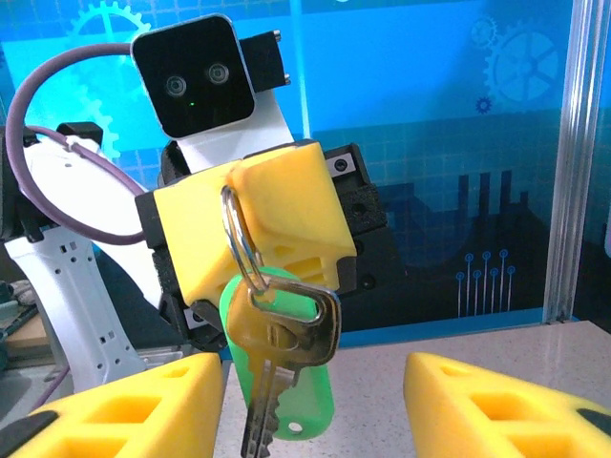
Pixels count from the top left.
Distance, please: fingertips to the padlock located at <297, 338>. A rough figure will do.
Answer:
Not in the image
